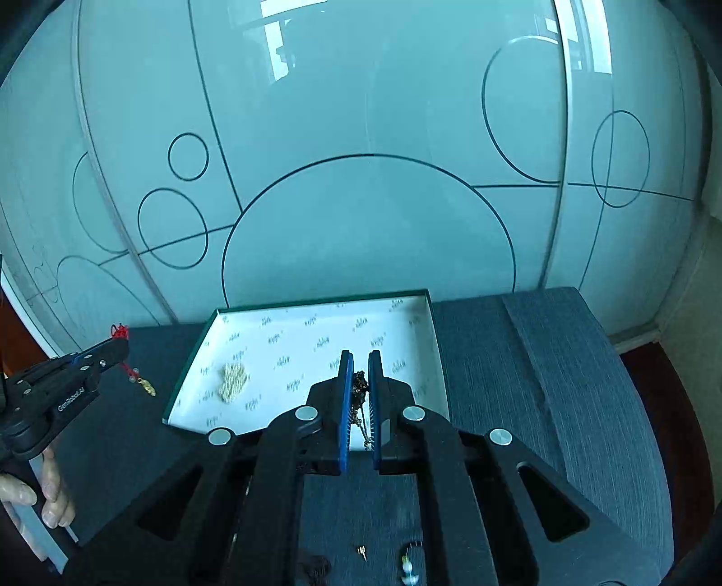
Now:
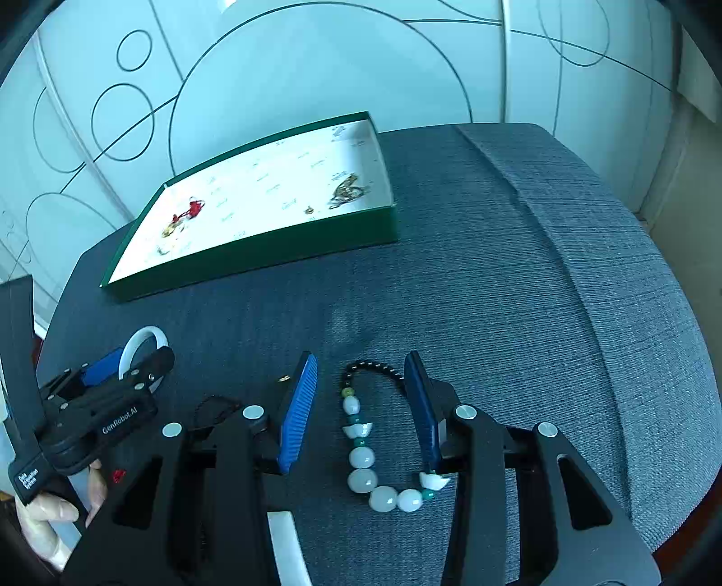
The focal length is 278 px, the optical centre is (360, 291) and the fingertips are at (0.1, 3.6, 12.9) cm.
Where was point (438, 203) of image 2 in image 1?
[481, 406]
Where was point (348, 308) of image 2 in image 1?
[407, 504]
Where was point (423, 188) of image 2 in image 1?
[470, 389]
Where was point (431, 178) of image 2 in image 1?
[477, 377]
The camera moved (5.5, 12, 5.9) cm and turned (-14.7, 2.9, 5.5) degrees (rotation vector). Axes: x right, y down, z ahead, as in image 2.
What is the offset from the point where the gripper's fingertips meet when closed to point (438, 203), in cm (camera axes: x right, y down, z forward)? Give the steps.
Same point in image 1: (481, 406)
Lens distortion: too large to triangulate
Depth by eye ~ 22.3 cm
Right of the camera ~ 6.7 cm
Down from the camera ~ -7.5 cm
From the fingertips = (right, down, depth) - fingertips = (6.7, -7.5, 22.3) - (0.1, 3.6, 12.9) = (6.6, -11.1, 9.4) cm
Between the fingers? no
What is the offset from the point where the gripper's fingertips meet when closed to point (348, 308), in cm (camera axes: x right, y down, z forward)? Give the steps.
Same point in image 1: (407, 504)
Lens distortion: too large to triangulate
Depth by eye ~ 17.9 cm
Right of the camera = (x - centre x) * depth / focal length = (348 - 360) * 17.9 / 278 = -0.8 cm
Down from the camera = (y - centre y) * depth / focal length = (308 - 291) * 17.9 / 278 = 1.1 cm
From the fingertips = (right, down, depth) - fingertips = (-0.8, 1.1, 17.9) - (0.1, 3.6, 12.9) = (-0.9, -2.5, 5.0) cm
Between the fingers? no
